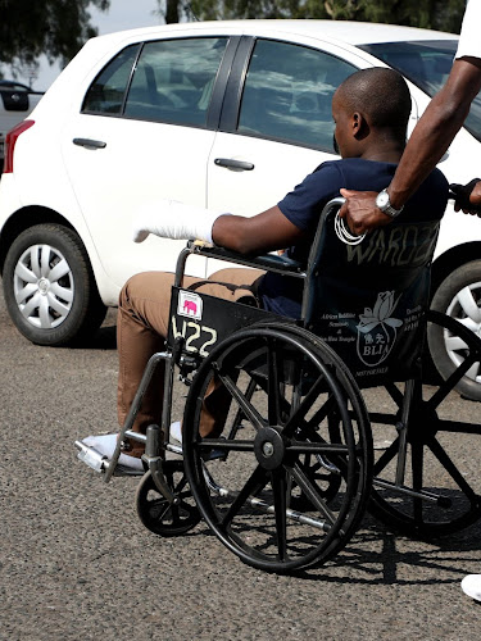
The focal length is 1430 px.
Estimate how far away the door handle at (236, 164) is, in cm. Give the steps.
Endpoints: (213, 161), (254, 168)
Actual span ≈ 19.2 cm
Span in the image = √((254 - 213)² + (168 - 161)²) = 42 px
Depth = focal length × actual span / span in the image = 1430 × 19.2 / 42 = 653.7 cm
